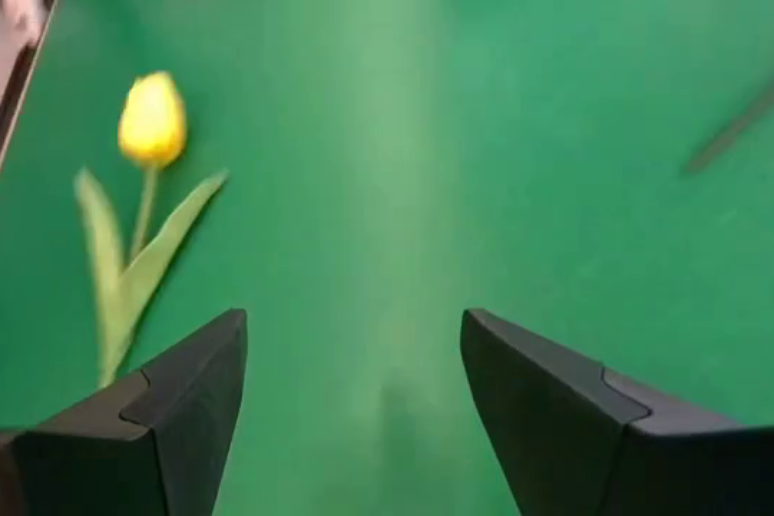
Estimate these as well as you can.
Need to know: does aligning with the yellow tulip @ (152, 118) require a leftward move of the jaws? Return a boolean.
True

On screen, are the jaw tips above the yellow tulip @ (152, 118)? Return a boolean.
False

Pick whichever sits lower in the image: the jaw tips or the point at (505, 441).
The point at (505, 441)

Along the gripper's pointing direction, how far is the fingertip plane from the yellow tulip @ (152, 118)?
~17.2 centimeters

